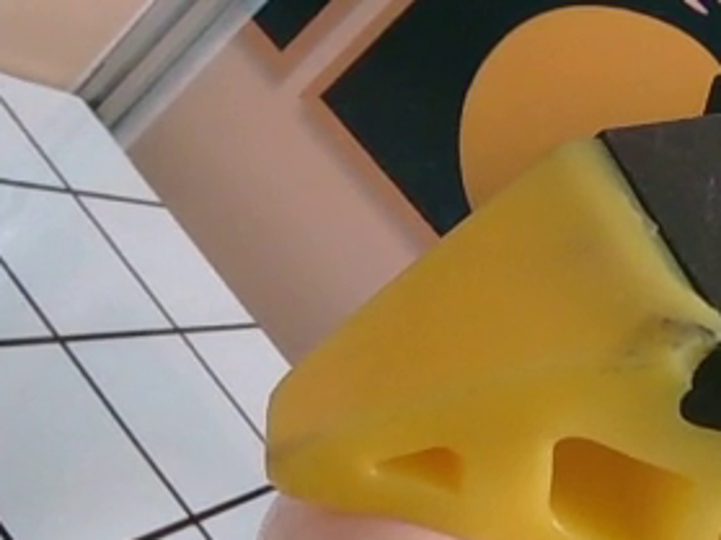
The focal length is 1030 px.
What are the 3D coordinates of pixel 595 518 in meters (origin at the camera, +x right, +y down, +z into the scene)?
(0.018, 0.019, 0.077)

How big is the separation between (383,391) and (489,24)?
2.056 feet

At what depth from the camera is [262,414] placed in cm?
55.5

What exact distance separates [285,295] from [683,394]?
657 mm

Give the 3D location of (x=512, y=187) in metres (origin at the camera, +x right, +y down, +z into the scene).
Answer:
(0.014, -0.007, 0.090)

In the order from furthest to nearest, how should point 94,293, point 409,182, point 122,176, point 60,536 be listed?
point 409,182 > point 122,176 > point 94,293 > point 60,536

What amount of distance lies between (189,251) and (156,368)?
149 millimetres

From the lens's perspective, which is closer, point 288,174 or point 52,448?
point 52,448

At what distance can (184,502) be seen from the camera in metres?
0.439

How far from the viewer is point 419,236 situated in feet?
2.265

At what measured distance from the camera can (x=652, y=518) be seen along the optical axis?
0.249ft

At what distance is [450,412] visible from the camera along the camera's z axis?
0.074m

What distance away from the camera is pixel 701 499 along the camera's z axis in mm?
71

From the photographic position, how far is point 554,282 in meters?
0.076

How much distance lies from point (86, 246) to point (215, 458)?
13.7 cm

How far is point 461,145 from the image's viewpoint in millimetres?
681

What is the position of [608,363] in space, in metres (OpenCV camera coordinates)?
(0.017, 0.006, 0.067)

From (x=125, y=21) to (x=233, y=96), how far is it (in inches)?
3.40

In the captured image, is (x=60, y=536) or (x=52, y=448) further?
(x=52, y=448)

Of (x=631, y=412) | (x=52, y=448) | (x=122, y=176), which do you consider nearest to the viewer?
(x=631, y=412)

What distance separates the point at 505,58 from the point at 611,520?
2.035ft

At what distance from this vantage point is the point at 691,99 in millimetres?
627

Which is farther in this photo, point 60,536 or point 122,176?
point 122,176
